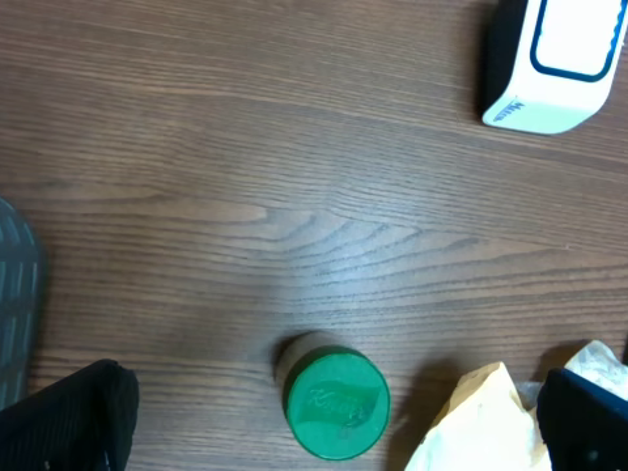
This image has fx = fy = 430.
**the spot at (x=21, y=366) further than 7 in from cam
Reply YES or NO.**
YES

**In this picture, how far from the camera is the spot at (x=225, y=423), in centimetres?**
Roughly 32.7 cm from the viewpoint.

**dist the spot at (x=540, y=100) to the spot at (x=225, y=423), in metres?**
Around 0.354 m.

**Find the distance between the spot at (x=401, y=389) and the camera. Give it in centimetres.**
Somewhere near 35.0 cm.

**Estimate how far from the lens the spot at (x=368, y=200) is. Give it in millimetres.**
Maybe 359 mm.

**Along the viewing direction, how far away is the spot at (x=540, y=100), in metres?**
I'd say 0.329 m.

